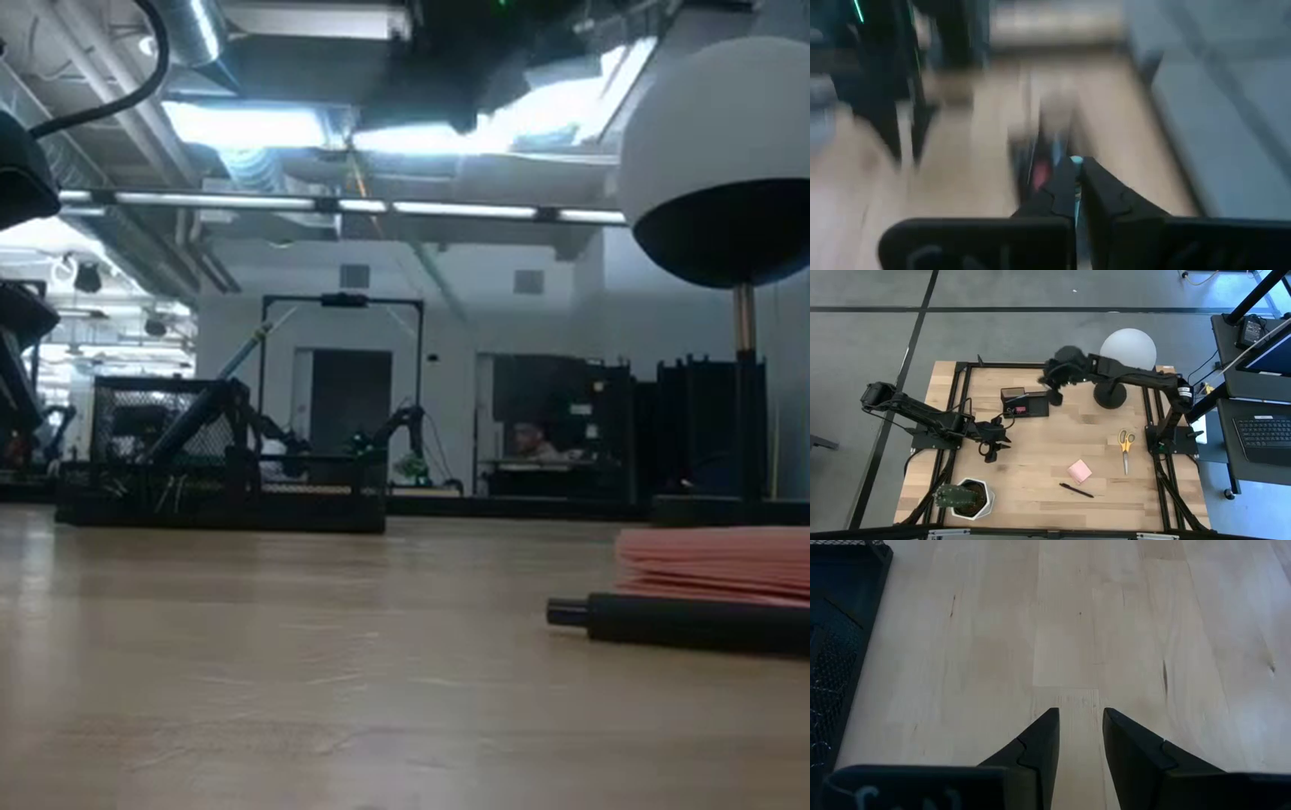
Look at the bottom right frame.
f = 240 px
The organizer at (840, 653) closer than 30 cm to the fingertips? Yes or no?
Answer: Yes
